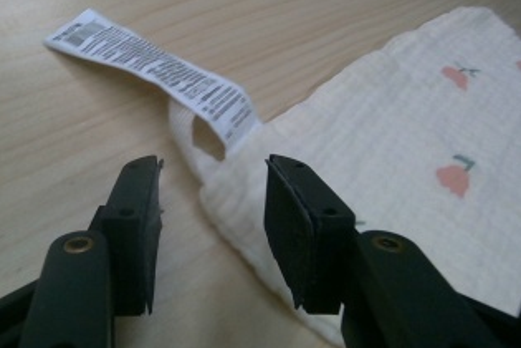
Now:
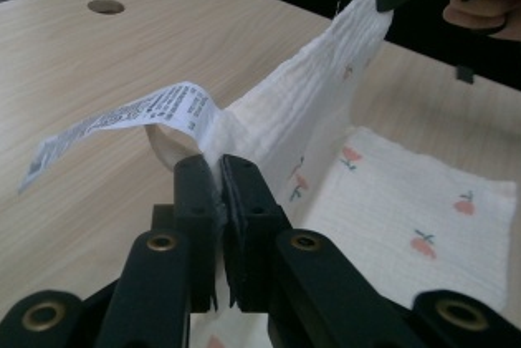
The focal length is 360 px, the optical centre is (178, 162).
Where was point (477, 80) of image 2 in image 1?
out of view
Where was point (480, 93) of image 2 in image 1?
out of view
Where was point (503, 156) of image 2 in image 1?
out of view
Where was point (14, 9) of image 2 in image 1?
out of view
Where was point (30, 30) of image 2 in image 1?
out of view
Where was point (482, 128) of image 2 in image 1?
out of view
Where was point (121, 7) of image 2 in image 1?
out of view
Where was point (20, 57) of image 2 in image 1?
out of view
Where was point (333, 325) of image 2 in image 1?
on the gripper
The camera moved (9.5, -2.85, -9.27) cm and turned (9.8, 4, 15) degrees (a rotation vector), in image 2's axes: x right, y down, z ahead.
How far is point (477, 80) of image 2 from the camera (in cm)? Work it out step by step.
Match in image 1: out of view, so can't triangulate
Depth by eye ≈ 46.9 cm
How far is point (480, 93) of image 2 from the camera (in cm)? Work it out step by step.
Match in image 1: out of view, so can't triangulate
Depth by eye ≈ 44.4 cm
